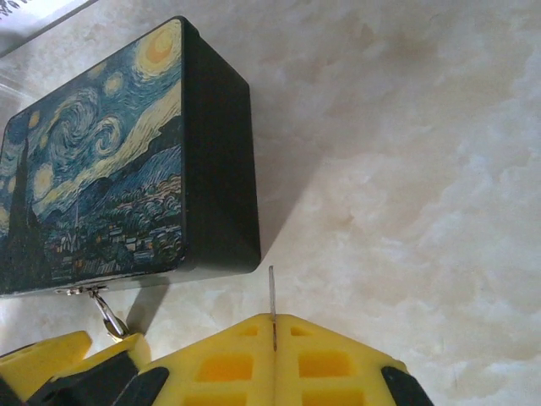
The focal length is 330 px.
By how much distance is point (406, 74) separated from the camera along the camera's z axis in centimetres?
23.1

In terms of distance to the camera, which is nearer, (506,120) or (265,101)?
(506,120)

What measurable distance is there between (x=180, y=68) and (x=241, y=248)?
127 mm

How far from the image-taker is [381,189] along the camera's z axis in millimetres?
223

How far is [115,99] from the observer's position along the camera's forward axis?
247 millimetres

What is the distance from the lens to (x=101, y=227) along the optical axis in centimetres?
22.3

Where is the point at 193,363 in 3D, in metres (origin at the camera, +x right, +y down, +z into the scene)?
(-0.016, 0.032, 0.067)

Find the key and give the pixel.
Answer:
(271,288)

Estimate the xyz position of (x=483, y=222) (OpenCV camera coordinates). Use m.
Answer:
(0.123, 0.009, 0.190)

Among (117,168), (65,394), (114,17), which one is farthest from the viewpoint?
(114,17)

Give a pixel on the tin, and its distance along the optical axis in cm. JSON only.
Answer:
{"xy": [111, 161], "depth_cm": 23.3}

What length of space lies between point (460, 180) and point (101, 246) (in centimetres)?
23.3

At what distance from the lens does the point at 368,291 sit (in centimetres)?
21.4

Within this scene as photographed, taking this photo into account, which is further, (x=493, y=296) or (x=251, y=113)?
(x=251, y=113)

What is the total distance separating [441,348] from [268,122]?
204 millimetres

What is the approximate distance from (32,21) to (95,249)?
547 millimetres

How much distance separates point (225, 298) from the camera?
26.6 centimetres

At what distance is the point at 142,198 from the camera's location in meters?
0.209

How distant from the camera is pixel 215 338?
0.251 ft
